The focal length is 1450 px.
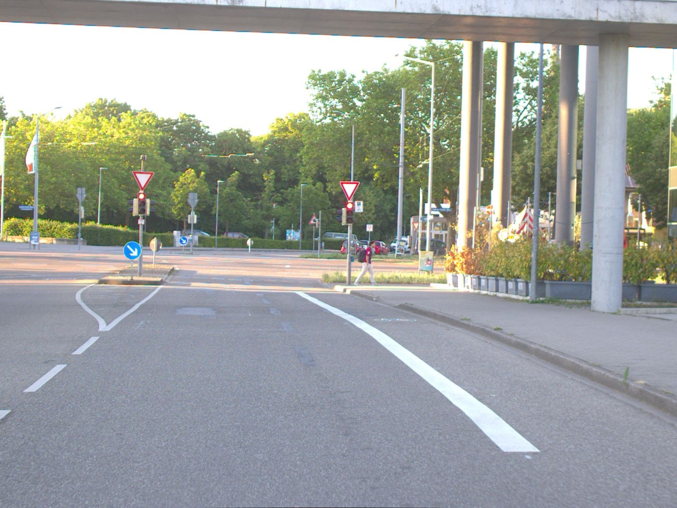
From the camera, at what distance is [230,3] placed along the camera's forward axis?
26747 mm

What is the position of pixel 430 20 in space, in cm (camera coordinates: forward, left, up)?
(2825, -179, 451)

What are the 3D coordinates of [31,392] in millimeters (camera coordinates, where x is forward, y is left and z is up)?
(13419, 2845, -1275)

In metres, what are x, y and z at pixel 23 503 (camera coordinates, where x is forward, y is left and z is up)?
(7.97, 1.73, -1.37)

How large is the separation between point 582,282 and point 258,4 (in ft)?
37.7

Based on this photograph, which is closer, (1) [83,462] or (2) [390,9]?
(1) [83,462]

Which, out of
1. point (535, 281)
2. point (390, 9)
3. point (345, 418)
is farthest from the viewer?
point (535, 281)

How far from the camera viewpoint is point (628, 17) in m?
27.3

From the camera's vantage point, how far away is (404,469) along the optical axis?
937cm

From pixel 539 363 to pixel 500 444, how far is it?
6.79 m

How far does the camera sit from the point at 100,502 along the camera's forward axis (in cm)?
810

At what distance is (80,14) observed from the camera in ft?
94.6

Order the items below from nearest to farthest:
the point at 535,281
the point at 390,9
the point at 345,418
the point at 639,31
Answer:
the point at 345,418, the point at 390,9, the point at 639,31, the point at 535,281

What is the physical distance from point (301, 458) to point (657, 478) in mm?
2314

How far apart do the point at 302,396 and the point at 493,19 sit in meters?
16.1

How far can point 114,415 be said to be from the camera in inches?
463

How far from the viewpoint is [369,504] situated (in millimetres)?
8019

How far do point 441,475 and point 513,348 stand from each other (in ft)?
33.8

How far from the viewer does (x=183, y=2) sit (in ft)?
88.0

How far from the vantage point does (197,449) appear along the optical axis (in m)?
9.96

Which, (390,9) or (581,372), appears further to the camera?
(390,9)

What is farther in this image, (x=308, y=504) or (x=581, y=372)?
(x=581, y=372)

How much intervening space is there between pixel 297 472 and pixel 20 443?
2212 mm
